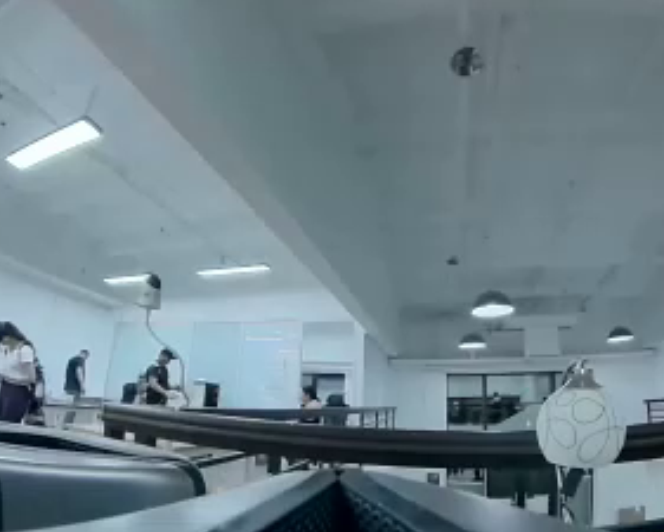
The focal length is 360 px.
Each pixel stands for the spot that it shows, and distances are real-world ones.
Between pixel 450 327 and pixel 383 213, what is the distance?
8.840 feet

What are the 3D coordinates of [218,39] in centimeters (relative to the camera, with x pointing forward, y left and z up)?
(158.5, 55.2, 111.9)

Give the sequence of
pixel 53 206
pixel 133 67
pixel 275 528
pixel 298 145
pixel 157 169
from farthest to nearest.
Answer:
1. pixel 53 206
2. pixel 157 169
3. pixel 298 145
4. pixel 133 67
5. pixel 275 528

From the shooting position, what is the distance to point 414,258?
5.178m

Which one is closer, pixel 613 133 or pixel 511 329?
pixel 613 133

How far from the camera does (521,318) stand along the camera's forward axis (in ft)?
18.956

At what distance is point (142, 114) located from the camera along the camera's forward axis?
116.48 inches

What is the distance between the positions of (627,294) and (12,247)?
9.479 metres

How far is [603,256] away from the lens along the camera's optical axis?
4.342 meters

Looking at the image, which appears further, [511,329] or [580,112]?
[511,329]

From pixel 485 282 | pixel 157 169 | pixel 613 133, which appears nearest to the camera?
pixel 613 133

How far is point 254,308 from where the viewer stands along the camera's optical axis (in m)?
5.727

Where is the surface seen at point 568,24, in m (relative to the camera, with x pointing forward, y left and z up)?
(1.981, -1.606, 1.709)

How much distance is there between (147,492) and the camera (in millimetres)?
82

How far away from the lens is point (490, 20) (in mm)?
2110

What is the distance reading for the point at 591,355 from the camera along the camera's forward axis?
18.205 ft

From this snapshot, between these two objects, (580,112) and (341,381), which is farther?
(341,381)

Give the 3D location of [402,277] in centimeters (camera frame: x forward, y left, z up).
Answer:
(524.8, -105.5, -16.8)

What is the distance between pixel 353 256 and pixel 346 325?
7.151 ft

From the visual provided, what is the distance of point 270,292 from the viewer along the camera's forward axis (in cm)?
583.8

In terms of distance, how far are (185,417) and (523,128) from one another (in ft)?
10.982

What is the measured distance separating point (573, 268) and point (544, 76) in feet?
11.123

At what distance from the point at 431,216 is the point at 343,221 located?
4.884 ft
